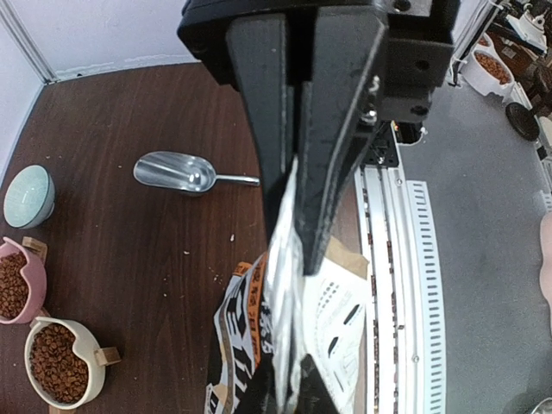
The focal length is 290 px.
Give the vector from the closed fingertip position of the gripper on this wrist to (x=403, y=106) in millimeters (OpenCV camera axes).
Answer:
(50, -100, 19)

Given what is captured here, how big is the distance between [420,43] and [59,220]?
53.0 centimetres

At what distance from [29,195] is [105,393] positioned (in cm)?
35.0

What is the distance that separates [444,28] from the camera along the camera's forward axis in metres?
0.076

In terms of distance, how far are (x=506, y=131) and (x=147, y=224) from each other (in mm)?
757

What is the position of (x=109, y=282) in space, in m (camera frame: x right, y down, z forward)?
(-0.254, 0.097, 0.366)

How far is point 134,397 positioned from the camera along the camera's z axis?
31.2cm

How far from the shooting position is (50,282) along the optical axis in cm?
35.5

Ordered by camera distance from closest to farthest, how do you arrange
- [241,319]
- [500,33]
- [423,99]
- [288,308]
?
[288,308], [423,99], [241,319], [500,33]

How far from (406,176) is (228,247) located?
0.308m

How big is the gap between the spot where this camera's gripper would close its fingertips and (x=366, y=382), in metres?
0.324

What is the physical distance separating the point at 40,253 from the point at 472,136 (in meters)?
0.826

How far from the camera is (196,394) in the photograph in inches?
12.74

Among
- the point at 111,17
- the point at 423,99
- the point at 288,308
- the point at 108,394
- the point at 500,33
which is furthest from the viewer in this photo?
the point at 500,33

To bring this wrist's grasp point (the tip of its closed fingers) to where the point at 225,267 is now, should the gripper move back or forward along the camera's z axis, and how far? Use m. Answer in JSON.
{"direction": "forward", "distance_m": 0.294}

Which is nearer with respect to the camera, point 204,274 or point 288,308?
point 288,308

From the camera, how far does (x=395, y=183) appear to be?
17.55 inches

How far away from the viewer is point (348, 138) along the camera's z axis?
78mm

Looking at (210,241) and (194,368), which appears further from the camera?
(210,241)

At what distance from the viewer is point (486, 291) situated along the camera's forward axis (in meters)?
0.390

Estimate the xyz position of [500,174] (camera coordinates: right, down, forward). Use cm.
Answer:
(44.0, -8.4, 47.2)

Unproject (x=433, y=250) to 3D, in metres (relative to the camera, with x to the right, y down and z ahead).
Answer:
(0.233, 0.053, 0.410)

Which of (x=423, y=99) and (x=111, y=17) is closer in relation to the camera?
(x=423, y=99)

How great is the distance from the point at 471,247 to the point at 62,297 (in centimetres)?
66.4

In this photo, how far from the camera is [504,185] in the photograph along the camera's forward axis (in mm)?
463

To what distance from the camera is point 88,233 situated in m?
0.388

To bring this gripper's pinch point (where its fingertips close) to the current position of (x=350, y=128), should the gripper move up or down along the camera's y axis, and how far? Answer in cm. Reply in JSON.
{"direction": "up", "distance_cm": 7.7}
